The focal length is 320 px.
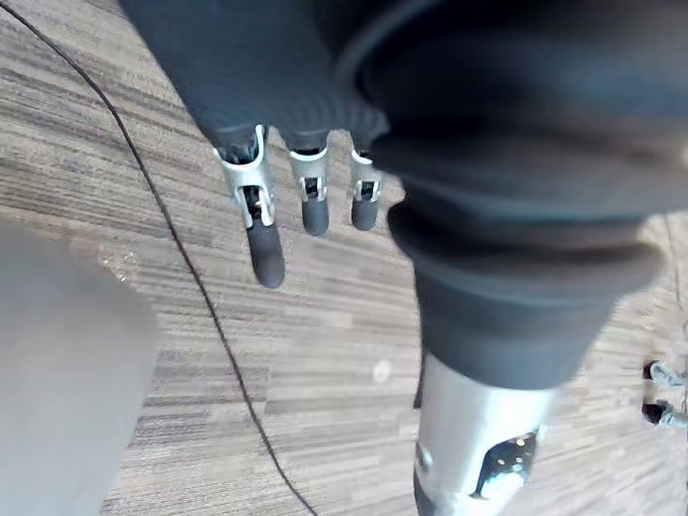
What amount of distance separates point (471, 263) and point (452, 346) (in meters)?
0.019

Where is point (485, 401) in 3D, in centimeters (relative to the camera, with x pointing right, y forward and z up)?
(2.8, 6.9, -2.8)

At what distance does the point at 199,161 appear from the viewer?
536 mm

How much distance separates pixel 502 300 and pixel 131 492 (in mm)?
682

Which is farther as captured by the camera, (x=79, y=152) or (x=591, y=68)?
(x=79, y=152)

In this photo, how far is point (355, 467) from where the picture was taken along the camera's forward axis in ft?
2.538

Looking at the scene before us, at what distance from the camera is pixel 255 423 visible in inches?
24.62

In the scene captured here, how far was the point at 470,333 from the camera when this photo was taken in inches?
2.65

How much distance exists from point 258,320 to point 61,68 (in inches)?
18.20

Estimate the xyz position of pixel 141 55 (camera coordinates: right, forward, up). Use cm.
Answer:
(-31.4, 48.3, 31.6)

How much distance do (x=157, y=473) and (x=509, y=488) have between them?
64.0cm

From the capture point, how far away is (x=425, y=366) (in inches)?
3.26

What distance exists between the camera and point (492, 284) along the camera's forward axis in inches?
2.41

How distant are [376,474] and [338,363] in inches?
12.95

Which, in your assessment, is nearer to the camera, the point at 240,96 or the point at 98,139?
the point at 240,96

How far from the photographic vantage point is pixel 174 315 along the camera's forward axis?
1.737ft

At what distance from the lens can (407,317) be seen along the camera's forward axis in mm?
836

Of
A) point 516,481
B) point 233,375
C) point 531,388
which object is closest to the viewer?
point 531,388

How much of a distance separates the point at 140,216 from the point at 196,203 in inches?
3.21

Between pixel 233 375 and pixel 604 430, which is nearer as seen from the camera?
pixel 233 375

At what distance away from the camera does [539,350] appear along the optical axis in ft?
0.197

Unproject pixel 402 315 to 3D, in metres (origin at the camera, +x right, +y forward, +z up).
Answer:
(0.126, 0.825, -0.120)

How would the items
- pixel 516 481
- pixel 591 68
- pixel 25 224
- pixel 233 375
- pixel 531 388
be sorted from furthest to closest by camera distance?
1. pixel 233 375
2. pixel 25 224
3. pixel 516 481
4. pixel 531 388
5. pixel 591 68
